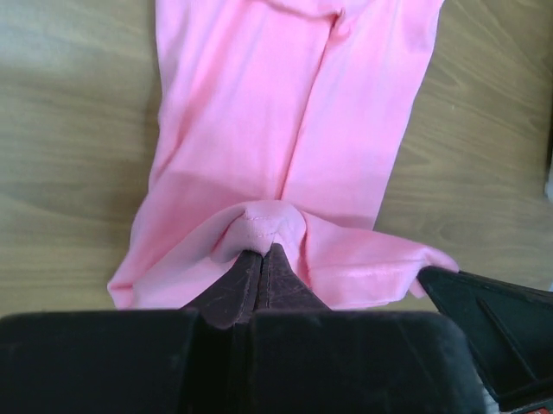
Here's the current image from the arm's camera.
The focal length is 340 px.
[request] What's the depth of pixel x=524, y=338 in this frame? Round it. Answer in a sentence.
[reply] It's 7 in away.
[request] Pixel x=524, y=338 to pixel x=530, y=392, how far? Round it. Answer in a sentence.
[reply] I get 1 in.
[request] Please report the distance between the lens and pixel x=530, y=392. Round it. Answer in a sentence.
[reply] That's 7 in.
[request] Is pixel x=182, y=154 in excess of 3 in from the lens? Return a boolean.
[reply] True
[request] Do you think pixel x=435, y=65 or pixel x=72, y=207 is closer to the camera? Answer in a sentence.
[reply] Pixel x=72, y=207 is the nearer one.
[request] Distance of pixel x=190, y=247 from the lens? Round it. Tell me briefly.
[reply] 7 in or so.
